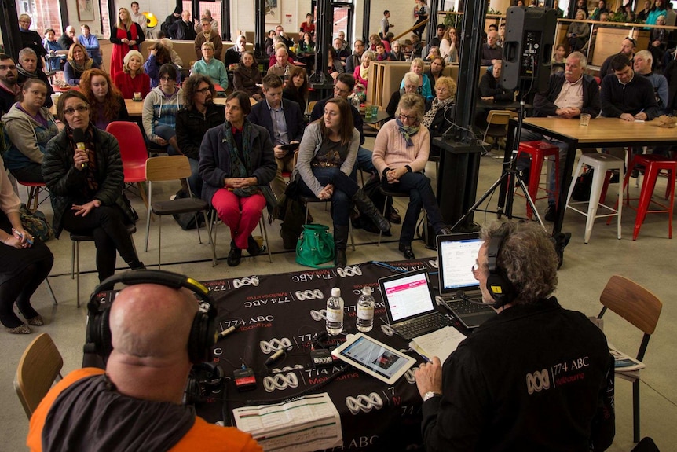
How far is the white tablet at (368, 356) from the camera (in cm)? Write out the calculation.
Endpoints: (343, 342), (405, 373)
Real span ≈ 25.0 cm
Span in the image = √((405 - 343)² + (373 - 342)²) = 69 px
Focal length ≈ 560 px
Distance from the camera = focal length × real span / span in the image = 560 × 25.0 / 69 = 202.9 cm
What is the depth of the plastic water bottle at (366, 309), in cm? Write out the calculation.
Endpoints: (367, 286), (363, 332)
Real span ≈ 18.6 cm
Span in the image = √((367 - 363)² + (332 - 286)²) = 46 px
Distance from the camera = focal length × real span / span in the image = 560 × 18.6 / 46 = 226.4 cm
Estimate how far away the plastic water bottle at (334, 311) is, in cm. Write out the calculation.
Endpoints: (334, 287), (334, 335)
Real span ≈ 19.2 cm
Span in the image = 335 - 287 = 48 px
Distance from the camera = focal length × real span / span in the image = 560 × 19.2 / 48 = 224.0 cm
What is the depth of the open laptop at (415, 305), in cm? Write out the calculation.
Endpoints: (400, 273), (424, 334)
Real span ≈ 27.4 cm
Span in the image = √((424 - 400)² + (334 - 273)²) = 66 px
Distance from the camera = focal length × real span / span in the image = 560 × 27.4 / 66 = 232.5 cm
